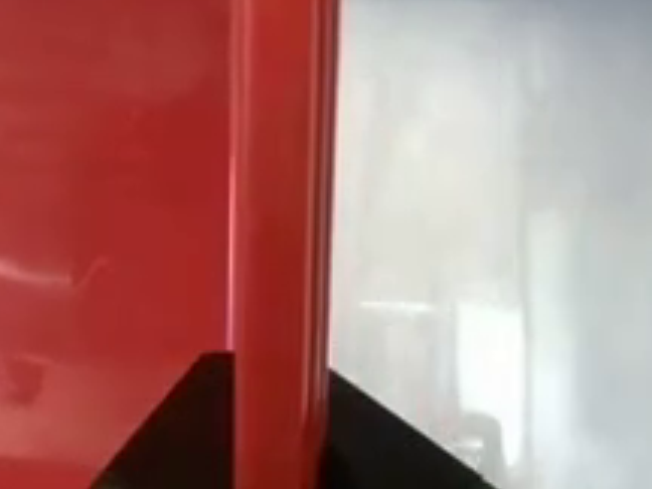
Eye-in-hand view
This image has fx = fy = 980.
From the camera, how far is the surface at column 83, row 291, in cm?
Approximately 15.8 centimeters
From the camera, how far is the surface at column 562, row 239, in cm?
Approximately 24.7 centimeters
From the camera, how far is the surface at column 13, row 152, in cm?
Approximately 15.5 centimeters
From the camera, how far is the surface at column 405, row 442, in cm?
Approximately 8.4 centimeters
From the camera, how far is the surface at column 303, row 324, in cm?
Approximately 7.0 centimeters
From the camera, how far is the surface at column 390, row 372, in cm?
Approximately 24.2 centimeters
